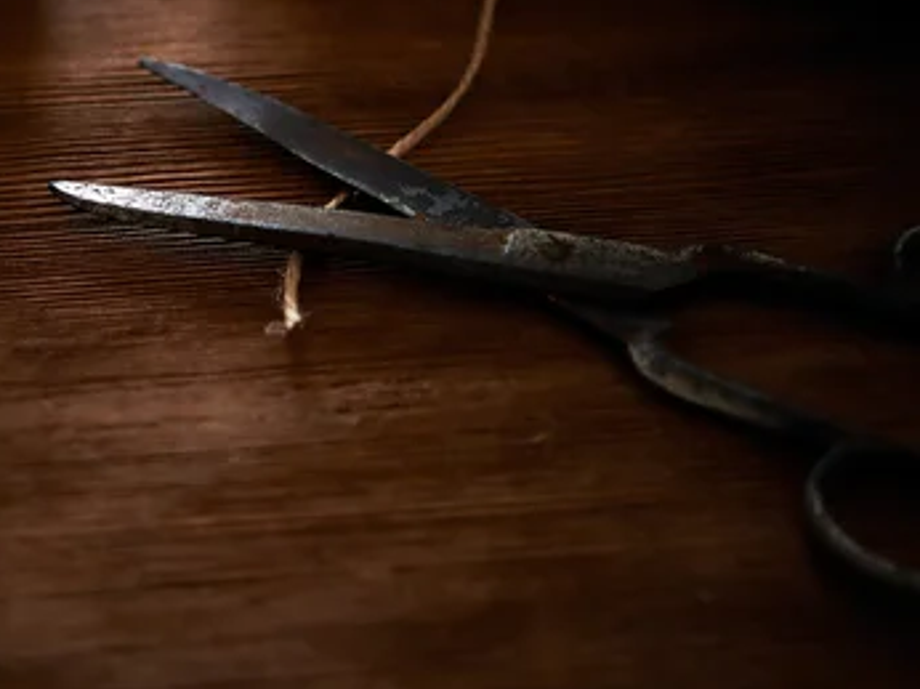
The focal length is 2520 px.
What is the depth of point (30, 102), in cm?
48.5
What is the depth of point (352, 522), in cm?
42.1
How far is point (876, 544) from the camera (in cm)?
41.9
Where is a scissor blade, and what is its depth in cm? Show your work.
Position in the image: (402, 240)
Edge pixels: (51, 187), (695, 277)
Size in pixels = sqrt((695 - 51)**2 + (277 - 187)**2) = 650 px
True size ~ 11.4 cm
Depth = focal length * true size / size in pixels = 2520 * 11.4 / 650 = 44.2 cm
